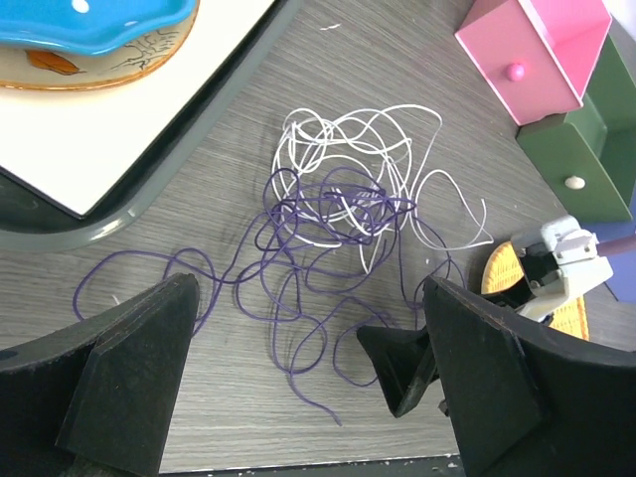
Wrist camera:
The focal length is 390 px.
Which horizontal direction does the pink box at (535, 49) take toward the dotted blue plate at (82, 27) in this image, right or left?
Answer:
Left
From the camera's point of view, does the pink box at (535, 49) need to move closer or farther to get to the dotted blue plate at (82, 27)?
Answer:
Closer
